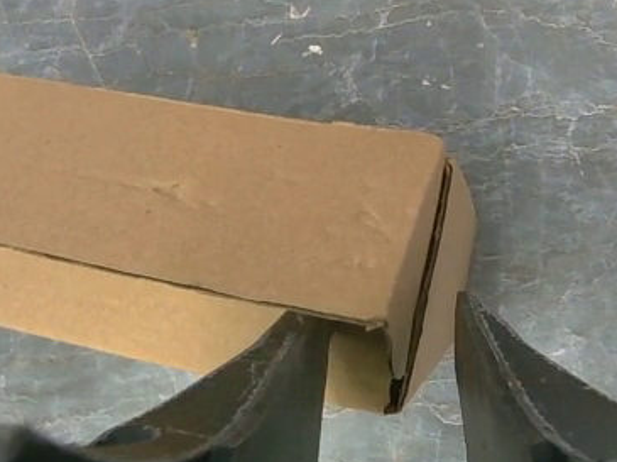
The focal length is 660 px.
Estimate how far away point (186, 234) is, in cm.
15.5
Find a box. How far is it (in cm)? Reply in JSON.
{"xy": [134, 225], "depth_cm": 15.8}
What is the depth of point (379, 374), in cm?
15.3
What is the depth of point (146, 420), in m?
0.080
